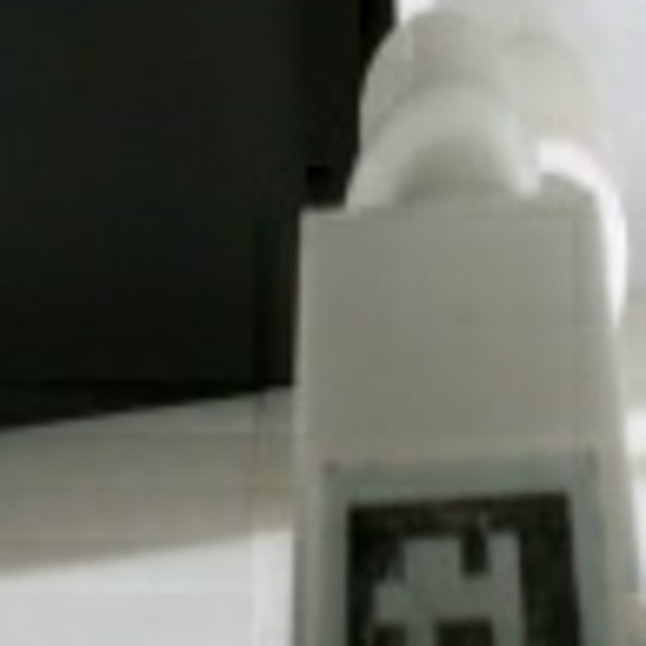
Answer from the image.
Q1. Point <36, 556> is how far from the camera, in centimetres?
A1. Approx. 22.2 centimetres

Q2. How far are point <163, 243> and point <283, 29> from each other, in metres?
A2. Approx. 0.038 metres

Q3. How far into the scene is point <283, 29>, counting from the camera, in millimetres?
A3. Approx. 215 millimetres

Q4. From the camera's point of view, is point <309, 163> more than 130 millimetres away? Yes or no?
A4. Yes

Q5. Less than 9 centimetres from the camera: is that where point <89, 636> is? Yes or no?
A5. No

